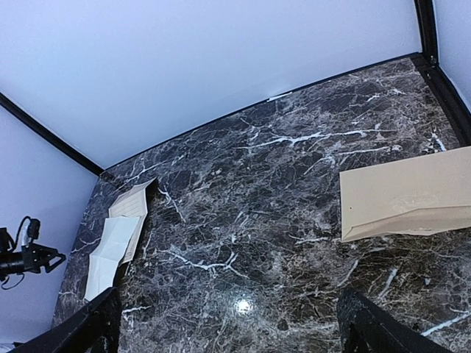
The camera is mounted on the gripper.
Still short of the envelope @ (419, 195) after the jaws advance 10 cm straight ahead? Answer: yes
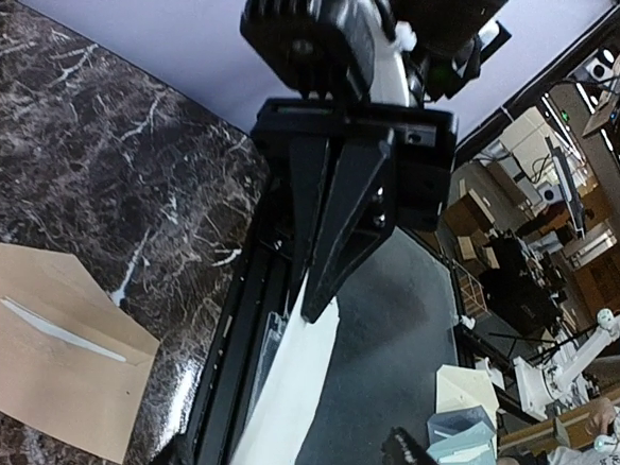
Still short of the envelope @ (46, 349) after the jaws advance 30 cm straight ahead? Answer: no
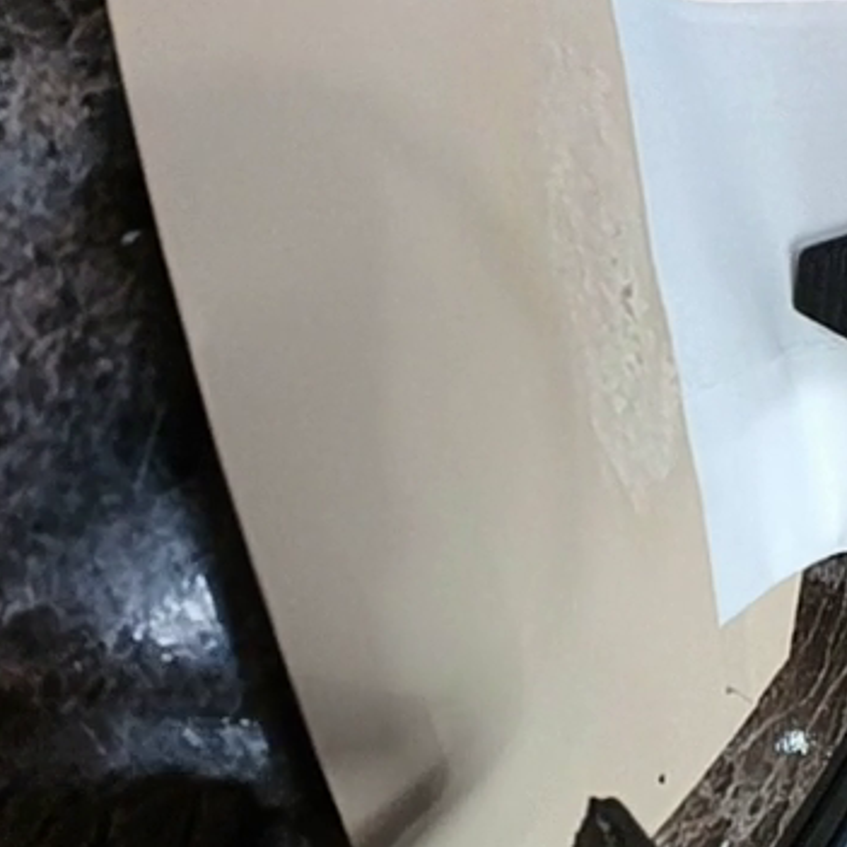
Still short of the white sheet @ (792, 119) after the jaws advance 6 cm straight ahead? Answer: yes
